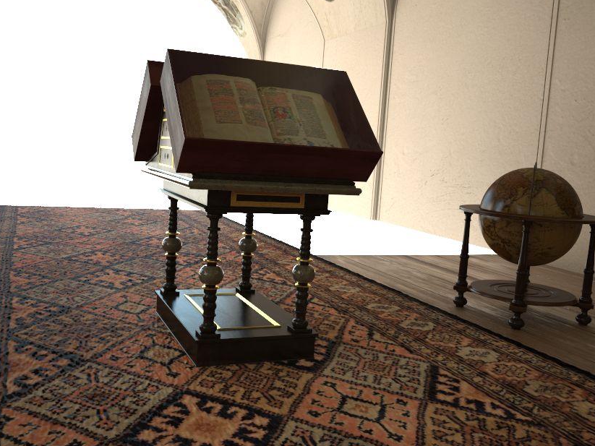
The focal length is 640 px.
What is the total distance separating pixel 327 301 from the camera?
5954 mm

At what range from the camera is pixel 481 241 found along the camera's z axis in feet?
35.0

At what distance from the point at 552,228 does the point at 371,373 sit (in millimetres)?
2402

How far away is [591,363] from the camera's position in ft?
15.3

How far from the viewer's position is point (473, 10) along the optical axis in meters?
11.0

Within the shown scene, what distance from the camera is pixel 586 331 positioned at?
5.59 metres

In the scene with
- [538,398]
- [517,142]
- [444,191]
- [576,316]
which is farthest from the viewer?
[444,191]

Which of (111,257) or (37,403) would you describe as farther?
(111,257)

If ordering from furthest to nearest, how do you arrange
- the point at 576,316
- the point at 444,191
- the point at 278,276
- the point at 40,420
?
1. the point at 444,191
2. the point at 278,276
3. the point at 576,316
4. the point at 40,420

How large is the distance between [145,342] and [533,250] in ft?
11.1

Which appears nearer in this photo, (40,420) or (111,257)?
(40,420)

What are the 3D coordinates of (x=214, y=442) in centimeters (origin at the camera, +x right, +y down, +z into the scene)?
(-39, 102, 300)

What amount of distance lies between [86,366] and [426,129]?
374 inches

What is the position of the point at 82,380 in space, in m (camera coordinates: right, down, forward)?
(-1.21, 0.89, 3.64)

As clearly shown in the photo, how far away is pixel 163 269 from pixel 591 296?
15.6 ft

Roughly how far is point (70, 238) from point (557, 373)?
6439 mm

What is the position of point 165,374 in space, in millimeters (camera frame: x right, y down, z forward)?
(-784, 900, 3816)

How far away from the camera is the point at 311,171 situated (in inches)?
155

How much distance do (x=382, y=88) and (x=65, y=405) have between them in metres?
11.3

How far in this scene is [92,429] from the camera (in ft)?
9.98

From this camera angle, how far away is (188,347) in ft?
13.7

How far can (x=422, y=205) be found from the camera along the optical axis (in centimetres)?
1226

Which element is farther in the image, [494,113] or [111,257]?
[494,113]
